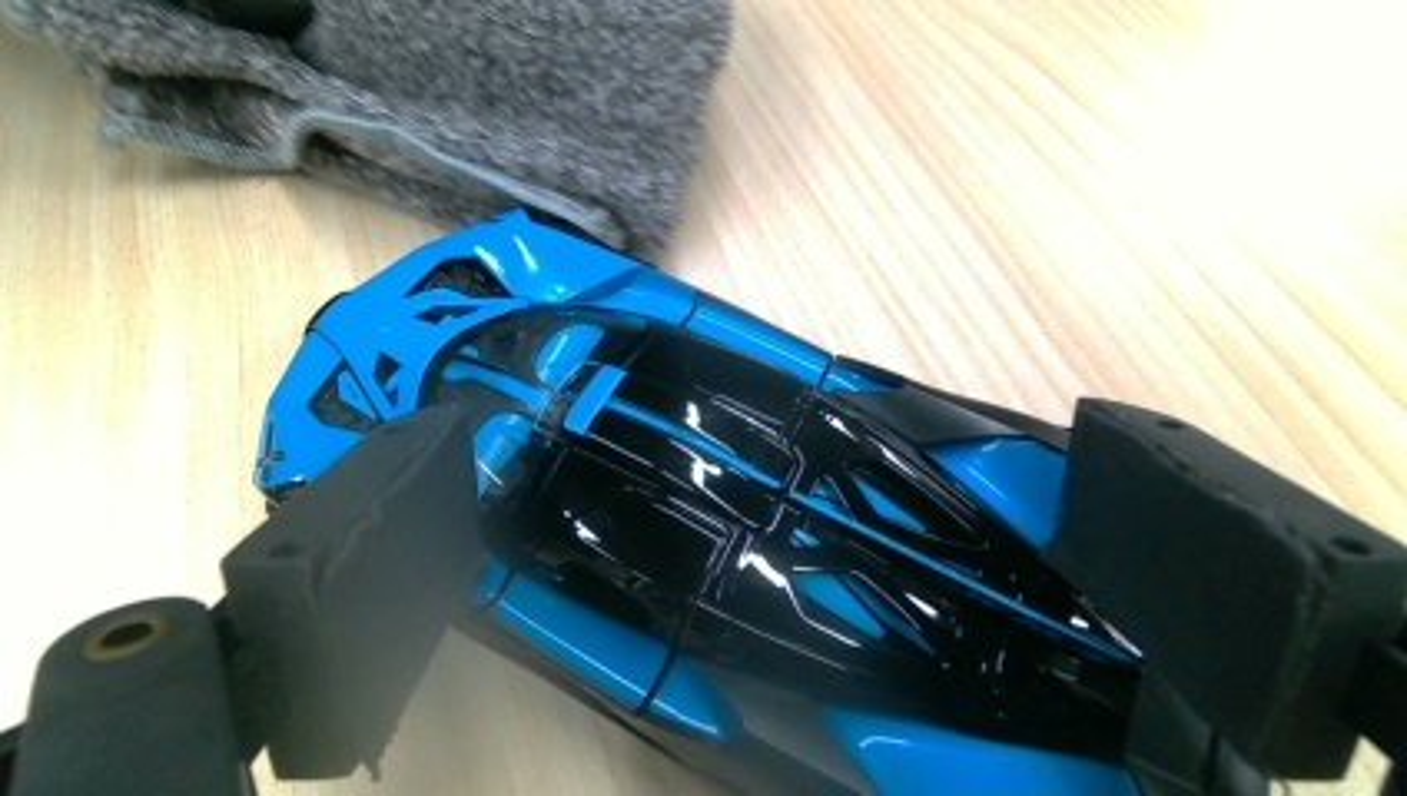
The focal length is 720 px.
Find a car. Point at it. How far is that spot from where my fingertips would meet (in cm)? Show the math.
Where the fingertips would meet: pixel (759, 439), depth ≈ 11.2 cm
Car: pixel (764, 572), depth ≈ 8.9 cm
Forward = object depth − fingertip depth = 8.9 − 11.2 = -2.3 cm
Right of the fingertips ≈ -0.1 cm
Down from the fingertips ≈ 1.5 cm
Total distance = √(forward² + right² + down²) = √((-2.3)² + (-0.1)² + 1.5²) = 2.7 cm
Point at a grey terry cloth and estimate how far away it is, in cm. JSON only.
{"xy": [476, 107], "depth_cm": 14.6}
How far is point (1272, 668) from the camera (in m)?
0.059
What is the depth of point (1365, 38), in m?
0.190
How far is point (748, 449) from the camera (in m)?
0.098
